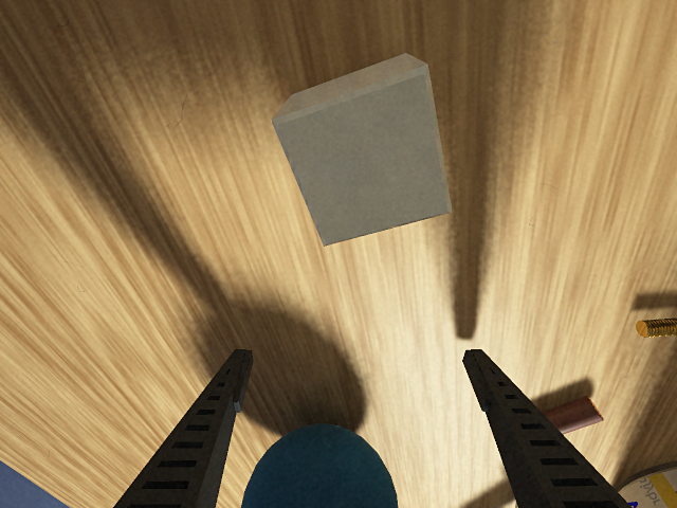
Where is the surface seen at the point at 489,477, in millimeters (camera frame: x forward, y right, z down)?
(196, 86, 128)

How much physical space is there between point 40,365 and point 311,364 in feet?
0.391

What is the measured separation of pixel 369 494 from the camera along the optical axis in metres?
0.128

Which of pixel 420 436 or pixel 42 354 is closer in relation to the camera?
pixel 42 354

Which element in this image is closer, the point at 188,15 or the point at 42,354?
the point at 188,15

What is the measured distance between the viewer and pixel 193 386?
15.6 centimetres

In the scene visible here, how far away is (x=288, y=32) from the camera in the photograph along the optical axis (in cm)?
7.9

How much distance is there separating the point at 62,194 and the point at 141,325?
5.6 centimetres

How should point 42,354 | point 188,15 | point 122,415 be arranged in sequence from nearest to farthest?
point 188,15 < point 42,354 < point 122,415

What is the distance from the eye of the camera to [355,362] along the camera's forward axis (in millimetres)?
143

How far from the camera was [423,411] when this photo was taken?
162 mm

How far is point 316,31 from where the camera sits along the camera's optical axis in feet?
0.259

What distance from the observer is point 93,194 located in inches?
4.08

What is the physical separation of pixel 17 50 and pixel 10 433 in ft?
0.661

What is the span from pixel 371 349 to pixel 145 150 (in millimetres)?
105

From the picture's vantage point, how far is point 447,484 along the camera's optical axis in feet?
0.663

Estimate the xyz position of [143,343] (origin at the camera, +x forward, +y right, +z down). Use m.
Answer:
(0.140, -0.080, 0.037)
